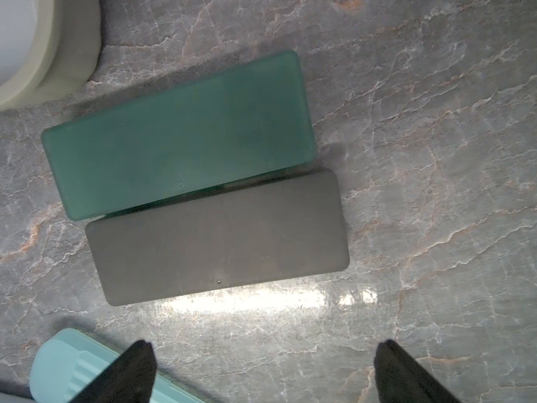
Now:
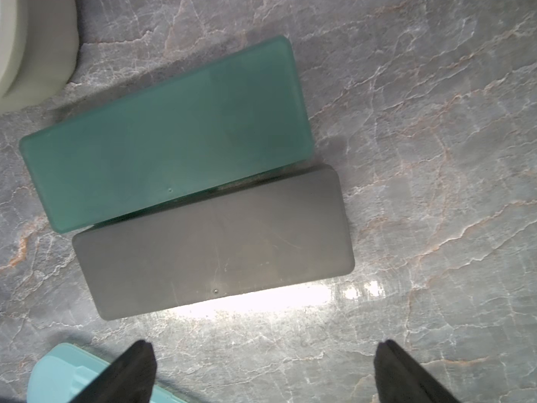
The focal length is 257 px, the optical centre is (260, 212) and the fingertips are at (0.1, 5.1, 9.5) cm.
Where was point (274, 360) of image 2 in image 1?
[270, 352]
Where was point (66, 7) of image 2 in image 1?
[93, 12]
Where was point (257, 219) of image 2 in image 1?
[261, 215]
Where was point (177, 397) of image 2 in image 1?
[176, 385]
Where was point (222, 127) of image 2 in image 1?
[231, 129]
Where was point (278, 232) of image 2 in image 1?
[280, 228]
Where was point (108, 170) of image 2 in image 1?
[124, 164]
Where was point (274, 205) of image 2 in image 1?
[277, 204]
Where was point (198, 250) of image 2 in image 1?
[204, 242]
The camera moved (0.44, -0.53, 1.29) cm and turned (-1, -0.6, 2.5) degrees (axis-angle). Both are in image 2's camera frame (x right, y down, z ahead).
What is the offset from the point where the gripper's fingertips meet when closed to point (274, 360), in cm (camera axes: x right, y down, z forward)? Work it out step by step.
Same point in image 1: (270, 352)
Lens distortion: small
Without the rotation = (270, 352) rotated by (1, 0.6, -2.5) degrees = (279, 346)
Disparity in y = 346 − 360 = -14 px
Pixels from centre = 346 − 212 = 134 px
Depth = (focal length × move down − pixels from centre × move ahead) / disparity = (257 × (-0.53) − 134 × 1.29) / (-14) = (-136.21 − 172.86) / (-14) = -309.07 / (-14) = 22.1 cm
Right of the camera ≈ 1.2 cm
Down from the camera ≈ 11.9 cm
From the fingertips = (right, down, depth) − fingertips = (1.2, 11.9, 22.1) − (0.1, 5.1, 9.5) = (1.1, 6.8, 12.6) cm
Would the fingertips close on that exact spot? no
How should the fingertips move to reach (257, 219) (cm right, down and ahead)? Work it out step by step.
Same point in image 1: (261, 215)
Lens distortion: small
Without the rotation = (261, 215) rotated by (1, 0.6, -2.5) degrees = (264, 210)
Disparity in y = 210 − 219 = -9 px, too small to triangulate
Estimated depth ≈ 16.4 cm
Right of the camera = (x − centre x) × depth / focal length = (257 − 260) × 16.4 / 257 = -0.2 cm
Down from the camera = (y − centre y) × depth / focal length = (219 − 212) × 16.4 / 257 = 0.4 cm
From the fingertips = (right, down, depth) − fingertips = (-0.2, 0.4, 16.4) − (0.1, 5.1, 9.5) = (-0.3, -4.7, 6.9) cm
Would the fingertips close on that exact spot? no
